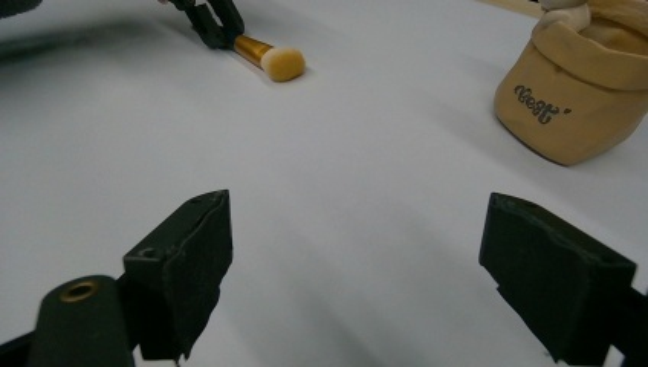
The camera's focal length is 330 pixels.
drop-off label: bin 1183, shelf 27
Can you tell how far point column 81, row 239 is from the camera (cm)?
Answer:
19.7 centimetres
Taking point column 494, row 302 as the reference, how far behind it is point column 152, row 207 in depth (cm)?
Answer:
4.9 centimetres
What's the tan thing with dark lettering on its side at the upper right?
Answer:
a sack-shaped pot or holder
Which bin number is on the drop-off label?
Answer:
The drop-off label says bin 1183.
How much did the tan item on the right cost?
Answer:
Can't tell its price from the photo.
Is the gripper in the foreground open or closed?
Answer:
It's open, with a wide gap between the two black jaws.
